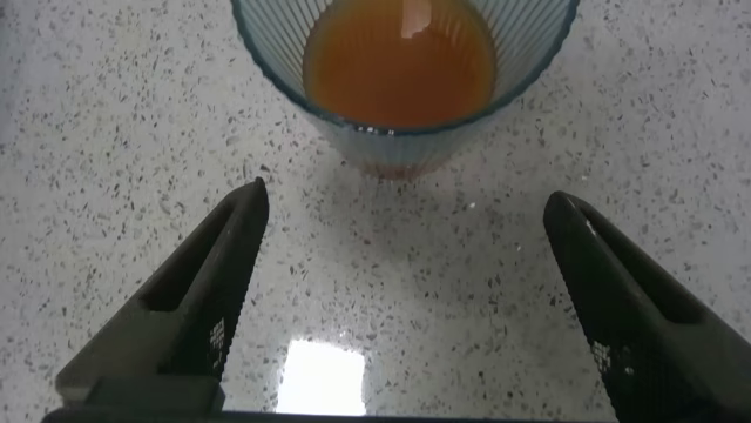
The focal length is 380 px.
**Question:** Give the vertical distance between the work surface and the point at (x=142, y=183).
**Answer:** Approximately 0.0 centimetres

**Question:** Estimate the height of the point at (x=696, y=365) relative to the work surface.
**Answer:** Approximately 12.1 centimetres

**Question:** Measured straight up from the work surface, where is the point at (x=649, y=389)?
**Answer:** Approximately 11.3 centimetres

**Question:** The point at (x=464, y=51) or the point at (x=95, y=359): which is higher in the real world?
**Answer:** The point at (x=95, y=359)

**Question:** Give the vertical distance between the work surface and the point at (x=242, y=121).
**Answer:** Approximately 0.0 centimetres

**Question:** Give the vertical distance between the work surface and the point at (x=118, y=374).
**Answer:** Approximately 13.0 centimetres

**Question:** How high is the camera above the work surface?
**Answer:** Approximately 19.2 centimetres

